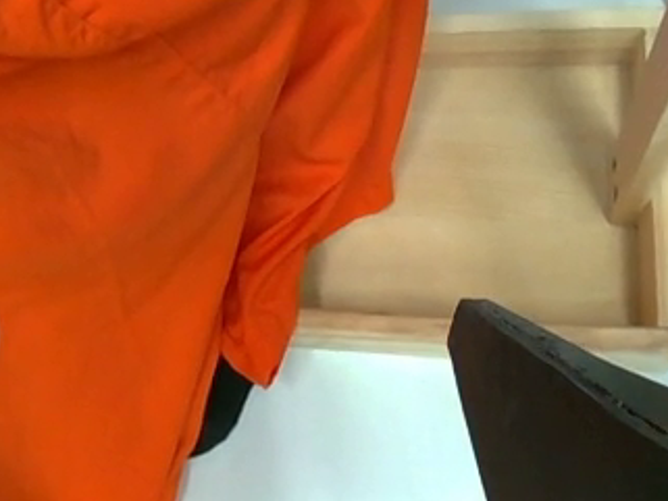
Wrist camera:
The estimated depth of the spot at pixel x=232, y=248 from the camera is 0.49 metres.
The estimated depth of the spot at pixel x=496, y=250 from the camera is 0.60 metres.
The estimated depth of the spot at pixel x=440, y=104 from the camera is 0.64 metres.
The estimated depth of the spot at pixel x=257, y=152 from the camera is 0.45 metres.
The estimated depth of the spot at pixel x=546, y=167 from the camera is 0.62 metres.
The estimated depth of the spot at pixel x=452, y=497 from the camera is 0.56 metres.
